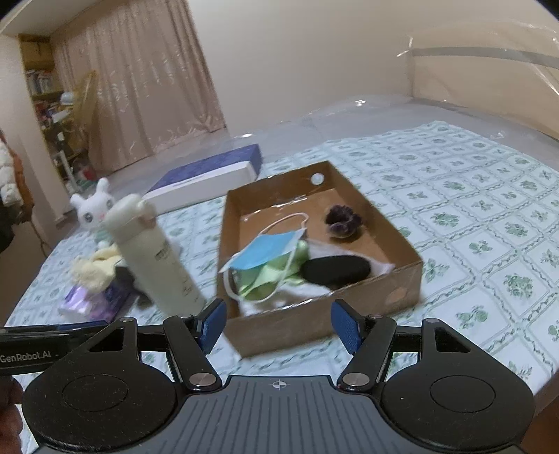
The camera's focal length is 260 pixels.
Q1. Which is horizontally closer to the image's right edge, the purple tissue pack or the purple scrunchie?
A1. The purple scrunchie

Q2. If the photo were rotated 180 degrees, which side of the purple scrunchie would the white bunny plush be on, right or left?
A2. Right

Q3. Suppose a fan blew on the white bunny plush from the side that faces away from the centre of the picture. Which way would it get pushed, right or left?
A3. Right

